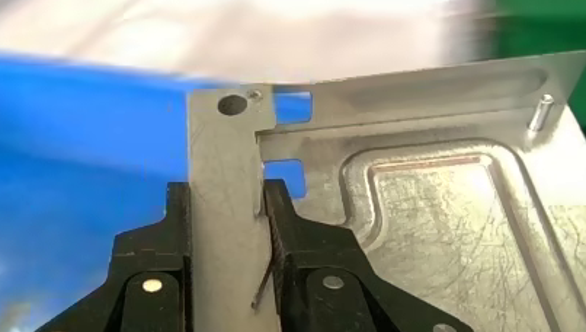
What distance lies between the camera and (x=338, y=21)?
616 mm

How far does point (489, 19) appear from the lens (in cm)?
129.3

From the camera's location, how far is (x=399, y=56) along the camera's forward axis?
556 mm

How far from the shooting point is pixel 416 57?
0.548 m

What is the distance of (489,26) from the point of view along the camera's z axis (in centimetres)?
130.0

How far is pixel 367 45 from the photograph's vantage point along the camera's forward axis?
576 millimetres
